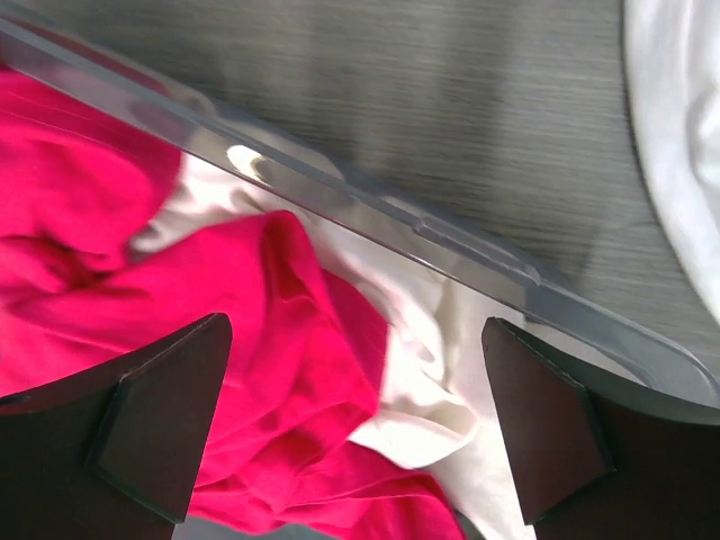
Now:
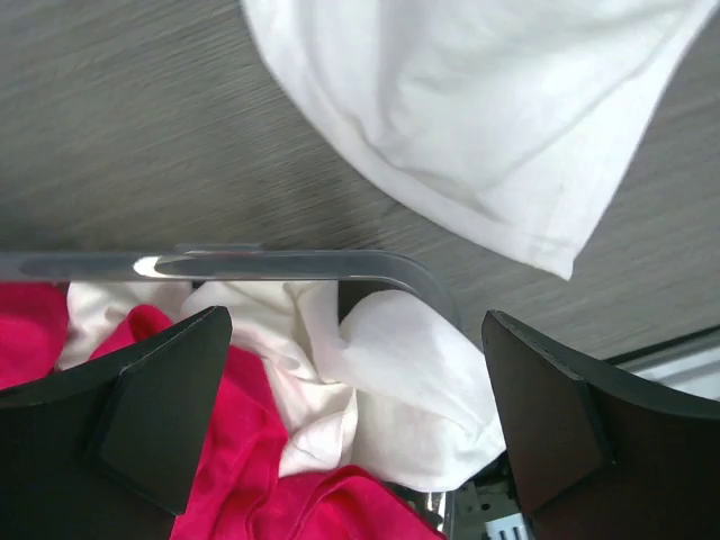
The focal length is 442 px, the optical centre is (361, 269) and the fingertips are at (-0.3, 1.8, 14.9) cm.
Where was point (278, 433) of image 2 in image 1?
[367, 407]
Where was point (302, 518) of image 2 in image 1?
[351, 495]
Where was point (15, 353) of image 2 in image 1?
[106, 195]
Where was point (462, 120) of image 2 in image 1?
out of view
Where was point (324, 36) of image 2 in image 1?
out of view
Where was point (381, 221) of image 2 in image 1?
[615, 226]
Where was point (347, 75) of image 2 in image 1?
out of view
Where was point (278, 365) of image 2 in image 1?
[406, 343]
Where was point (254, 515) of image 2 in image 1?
[305, 469]
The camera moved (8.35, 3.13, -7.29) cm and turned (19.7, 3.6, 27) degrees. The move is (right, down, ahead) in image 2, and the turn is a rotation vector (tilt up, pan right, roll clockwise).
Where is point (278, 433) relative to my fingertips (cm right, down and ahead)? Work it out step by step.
In image 1: (367, 407)
Lens distortion: small
With the camera's turn undone = (367, 407) rotated by (-19.7, -3.6, -27) degrees = (452, 579)
Disparity in x = 452 - 278 = 174 px
Pixels from centre = 452 - 361 = 91 px
Depth = (focal length × move right - pixels from centre × move ahead) / disparity = (442 × 8.35 - 91 × (-7.29)) / 174 = (3690.7 - (-663.39)) / 174 = 4354.09 / 174 = 25.0 cm
Right of the camera = (x - centre x) × depth / focal length = (278 - 361) × 25.0 / 442 = -4.7 cm
Down from the camera = (y - centre y) × depth / focal length = (433 - 269) × 25.0 / 442 = 9.3 cm
From the fingertips = (right, down, depth) - fingertips = (-4.7, 9.3, 25.0) - (-0.3, 1.8, 14.9) = (-4.4, 7.5, 10.1) cm
Between the fingers? no
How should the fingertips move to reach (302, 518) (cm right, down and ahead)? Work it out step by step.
In image 1: (351, 495)
Lens distortion: small
With the camera's turn undone = (351, 495) rotated by (-19.7, -3.6, -27) degrees = (493, 709)
Disparity in x = 493 - 302 = 191 px
Pixels from centre = 493 - 361 = 132 px
Depth = (focal length × move right - pixels from centre × move ahead) / disparity = (442 × 8.35 - 132 × (-7.29)) / 191 = (3690.7 - (-962.28)) / 191 = 4652.98 / 191 = 24.4 cm
Right of the camera = (x - centre x) × depth / focal length = (302 - 361) × 24.4 / 442 = -3.3 cm
Down from the camera = (y - centre y) × depth / focal length = (518 - 269) × 24.4 / 442 = 13.7 cm
From the fingertips = (right, down, depth) - fingertips = (-3.3, 13.7, 24.4) - (-0.3, 1.8, 14.9) = (-3.0, 11.9, 9.5) cm
Between the fingers? no
